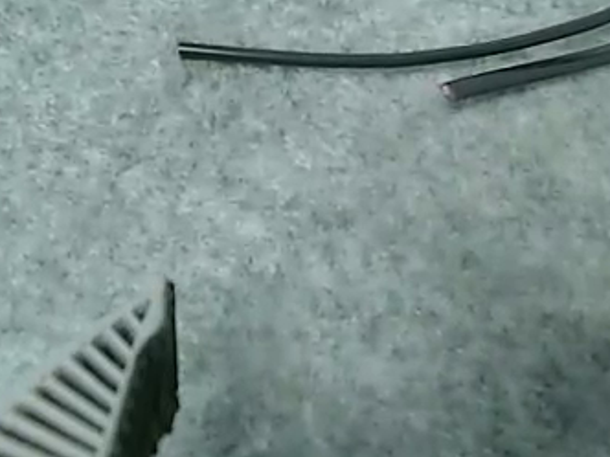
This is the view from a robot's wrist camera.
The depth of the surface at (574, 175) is 19.3 cm.
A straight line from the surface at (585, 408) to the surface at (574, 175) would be 5.2 cm long.
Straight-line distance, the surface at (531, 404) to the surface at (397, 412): 2.8 cm.
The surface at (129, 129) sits 17.7 cm from the camera.
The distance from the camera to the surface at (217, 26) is 18.9 cm.
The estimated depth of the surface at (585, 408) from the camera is 17.7 cm.
